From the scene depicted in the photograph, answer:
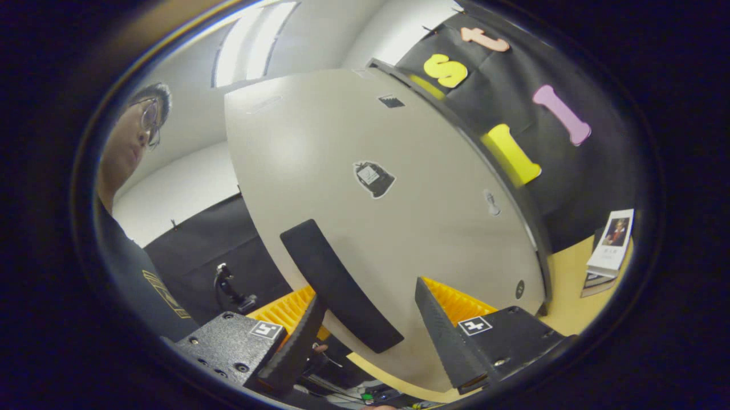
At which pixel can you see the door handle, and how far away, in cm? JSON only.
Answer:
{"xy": [336, 287], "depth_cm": 12.1}

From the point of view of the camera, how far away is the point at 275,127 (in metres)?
0.179

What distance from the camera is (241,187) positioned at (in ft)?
0.475

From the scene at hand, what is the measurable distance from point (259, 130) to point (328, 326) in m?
0.247

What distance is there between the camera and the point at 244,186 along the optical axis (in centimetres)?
14.6

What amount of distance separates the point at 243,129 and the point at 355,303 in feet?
0.791

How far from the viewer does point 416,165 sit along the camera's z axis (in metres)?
0.219

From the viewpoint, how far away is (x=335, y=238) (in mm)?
158

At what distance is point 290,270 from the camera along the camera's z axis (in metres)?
0.135

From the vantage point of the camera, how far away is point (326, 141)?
7.52 inches

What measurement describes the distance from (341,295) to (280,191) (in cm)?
11.6

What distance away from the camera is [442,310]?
0.085m

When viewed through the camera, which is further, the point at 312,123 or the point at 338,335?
the point at 312,123

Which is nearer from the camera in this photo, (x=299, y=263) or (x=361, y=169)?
(x=299, y=263)

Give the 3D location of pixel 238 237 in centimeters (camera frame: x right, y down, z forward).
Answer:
(-52.1, 13.1, 60.5)

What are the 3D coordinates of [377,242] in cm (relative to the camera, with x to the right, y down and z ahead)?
(1.0, 3.6, 16.9)

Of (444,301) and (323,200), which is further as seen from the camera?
(323,200)

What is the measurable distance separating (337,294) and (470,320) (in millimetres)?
92
